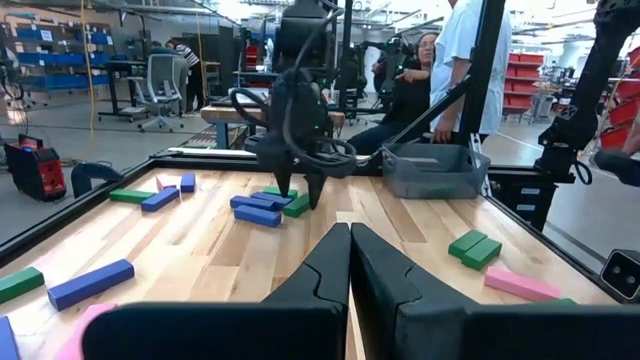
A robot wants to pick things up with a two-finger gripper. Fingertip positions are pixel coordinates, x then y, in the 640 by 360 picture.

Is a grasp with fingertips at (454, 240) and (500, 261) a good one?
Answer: Yes

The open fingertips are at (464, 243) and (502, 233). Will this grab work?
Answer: No

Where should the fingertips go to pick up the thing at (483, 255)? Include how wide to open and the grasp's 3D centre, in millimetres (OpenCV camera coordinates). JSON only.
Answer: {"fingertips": [[450, 238], [501, 267]], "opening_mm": 85, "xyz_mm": [218, 99, 463]}

